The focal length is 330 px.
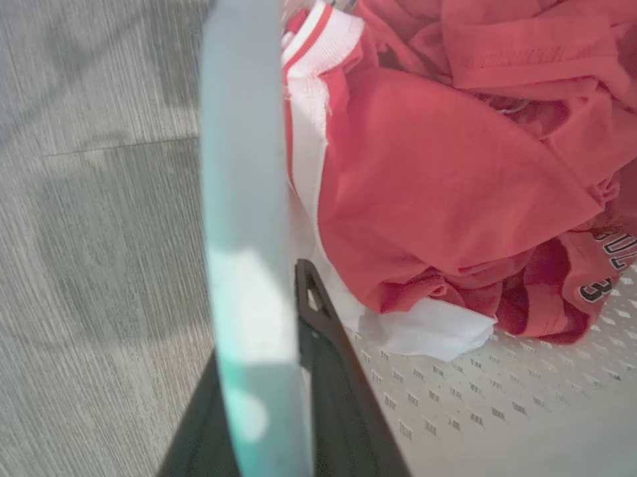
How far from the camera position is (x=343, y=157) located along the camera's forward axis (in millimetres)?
119

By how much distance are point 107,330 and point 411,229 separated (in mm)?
212

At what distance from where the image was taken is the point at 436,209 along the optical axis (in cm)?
13.8

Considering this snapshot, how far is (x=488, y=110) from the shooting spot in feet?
0.41

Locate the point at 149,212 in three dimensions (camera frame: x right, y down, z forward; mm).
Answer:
(-106, -16, 197)

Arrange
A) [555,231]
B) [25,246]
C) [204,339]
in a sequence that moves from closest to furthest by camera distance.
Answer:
[555,231] < [25,246] < [204,339]

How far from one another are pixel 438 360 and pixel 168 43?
0.23 meters

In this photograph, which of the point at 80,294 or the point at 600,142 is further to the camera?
the point at 80,294

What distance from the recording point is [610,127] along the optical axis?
0.14m

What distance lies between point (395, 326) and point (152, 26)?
206mm

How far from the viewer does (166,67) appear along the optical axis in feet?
0.56

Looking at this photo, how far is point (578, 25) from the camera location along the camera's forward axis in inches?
4.64

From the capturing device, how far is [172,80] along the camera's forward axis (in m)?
0.17

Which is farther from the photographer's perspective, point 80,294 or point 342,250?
point 80,294

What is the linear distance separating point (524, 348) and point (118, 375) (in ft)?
0.88

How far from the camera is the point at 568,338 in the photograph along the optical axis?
7.12 inches

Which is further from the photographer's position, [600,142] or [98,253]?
[98,253]

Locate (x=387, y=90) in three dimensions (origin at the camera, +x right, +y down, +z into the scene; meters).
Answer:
(0.025, -0.053, 0.116)

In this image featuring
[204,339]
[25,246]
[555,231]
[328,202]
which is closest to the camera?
[328,202]

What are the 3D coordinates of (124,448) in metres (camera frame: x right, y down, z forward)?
(-0.159, 0.173, 0.254)

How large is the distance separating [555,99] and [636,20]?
46 millimetres

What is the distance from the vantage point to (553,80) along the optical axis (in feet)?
0.41

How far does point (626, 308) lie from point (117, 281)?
31.4cm
